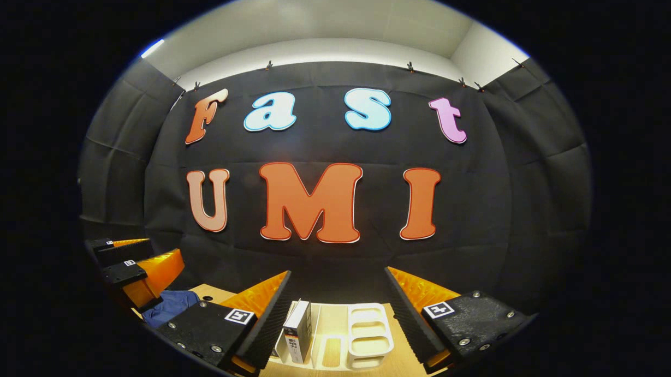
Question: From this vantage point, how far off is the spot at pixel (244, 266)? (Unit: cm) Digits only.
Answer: 61.0

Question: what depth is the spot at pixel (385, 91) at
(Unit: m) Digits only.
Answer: 0.631

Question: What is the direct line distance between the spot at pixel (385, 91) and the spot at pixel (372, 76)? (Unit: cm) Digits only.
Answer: 11.5

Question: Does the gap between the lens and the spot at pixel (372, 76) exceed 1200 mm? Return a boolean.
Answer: False

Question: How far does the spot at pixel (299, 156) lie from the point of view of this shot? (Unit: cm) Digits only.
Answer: 60.2

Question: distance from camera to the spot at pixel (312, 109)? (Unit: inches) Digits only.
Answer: 24.6

